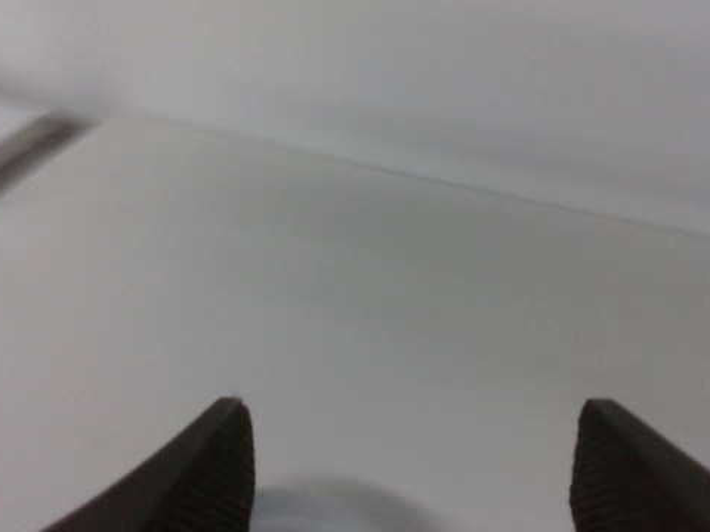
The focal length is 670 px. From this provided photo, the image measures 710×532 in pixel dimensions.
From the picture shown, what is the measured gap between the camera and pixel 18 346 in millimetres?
561

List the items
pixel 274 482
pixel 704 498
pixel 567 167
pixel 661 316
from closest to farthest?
pixel 704 498 < pixel 274 482 < pixel 661 316 < pixel 567 167

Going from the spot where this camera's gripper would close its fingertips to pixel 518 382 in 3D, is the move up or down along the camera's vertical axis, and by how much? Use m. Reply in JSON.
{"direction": "down", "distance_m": 0.049}

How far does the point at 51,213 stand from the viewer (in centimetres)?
66.7

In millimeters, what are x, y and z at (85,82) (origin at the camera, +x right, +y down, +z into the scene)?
(-321, -220, 815)

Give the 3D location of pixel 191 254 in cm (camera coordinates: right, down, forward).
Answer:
(-14.3, -1.0, 59.6)

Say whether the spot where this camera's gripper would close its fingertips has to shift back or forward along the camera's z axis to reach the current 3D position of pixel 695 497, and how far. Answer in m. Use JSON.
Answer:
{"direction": "back", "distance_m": 0.037}

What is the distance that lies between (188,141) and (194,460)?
65.6 centimetres

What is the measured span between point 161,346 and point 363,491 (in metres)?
0.207

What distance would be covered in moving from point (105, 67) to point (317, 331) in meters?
0.458

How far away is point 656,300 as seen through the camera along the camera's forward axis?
0.489m

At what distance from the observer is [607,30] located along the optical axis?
1.627 ft

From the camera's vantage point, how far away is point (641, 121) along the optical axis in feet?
1.718

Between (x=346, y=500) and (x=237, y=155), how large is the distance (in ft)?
1.251

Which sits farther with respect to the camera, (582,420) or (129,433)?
(129,433)

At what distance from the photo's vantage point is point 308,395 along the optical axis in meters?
0.481

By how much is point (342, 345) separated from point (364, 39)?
278 mm

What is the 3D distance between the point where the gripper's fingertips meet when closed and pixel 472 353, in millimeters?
371

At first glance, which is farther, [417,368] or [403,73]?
[403,73]

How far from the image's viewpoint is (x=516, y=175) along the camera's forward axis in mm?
585

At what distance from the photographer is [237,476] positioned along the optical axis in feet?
0.348

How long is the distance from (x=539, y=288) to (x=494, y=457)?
144 mm

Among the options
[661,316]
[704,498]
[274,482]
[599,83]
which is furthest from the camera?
[599,83]

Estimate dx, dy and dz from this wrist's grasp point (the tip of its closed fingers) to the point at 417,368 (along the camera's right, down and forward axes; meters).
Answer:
(0.034, 0.043, 0.362)

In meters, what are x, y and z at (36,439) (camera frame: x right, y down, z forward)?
(-0.231, 0.126, 0.499)

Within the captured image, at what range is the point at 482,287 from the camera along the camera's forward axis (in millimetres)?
520

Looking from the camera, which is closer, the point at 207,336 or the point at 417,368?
the point at 417,368
